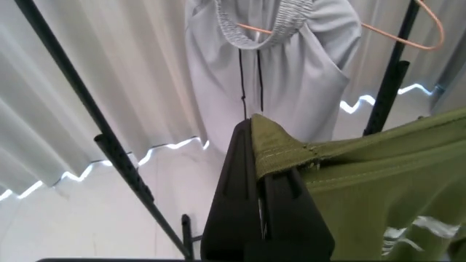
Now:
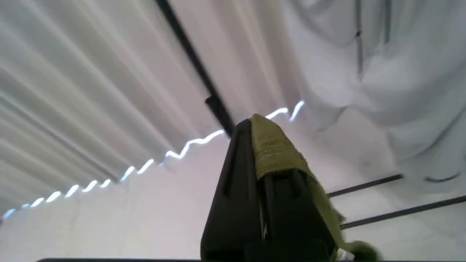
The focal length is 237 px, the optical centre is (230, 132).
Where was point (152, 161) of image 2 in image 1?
[41, 183]
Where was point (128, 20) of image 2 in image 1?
[26, 22]
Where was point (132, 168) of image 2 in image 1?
[10, 192]
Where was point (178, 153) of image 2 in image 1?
[78, 175]
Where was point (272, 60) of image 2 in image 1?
[190, 92]
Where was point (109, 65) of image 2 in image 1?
out of view
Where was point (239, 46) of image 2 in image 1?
[158, 73]
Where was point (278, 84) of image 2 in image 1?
[194, 114]
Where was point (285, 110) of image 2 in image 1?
[198, 139]
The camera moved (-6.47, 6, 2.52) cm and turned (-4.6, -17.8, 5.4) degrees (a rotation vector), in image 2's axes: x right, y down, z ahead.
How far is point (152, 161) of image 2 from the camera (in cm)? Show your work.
Match in image 1: (41, 183)
Lens distortion: small
Corrected for the turn = (41, 183) rotated by (4.6, 17.8, -5.4) degrees = (145, 168)
Parallax in x = 145 - 152 = -7 px, too small to triangulate
Estimated depth ≈ 165.1 cm
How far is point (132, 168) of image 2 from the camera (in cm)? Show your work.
Match in image 1: (10, 192)
Lens distortion: small
Corrected for the turn = (10, 192) rotated by (4.6, 17.8, -5.4) degrees = (125, 176)
Parallax in y = 176 - 168 = 8 px, too small to triangulate
Estimated depth ≈ 167.1 cm
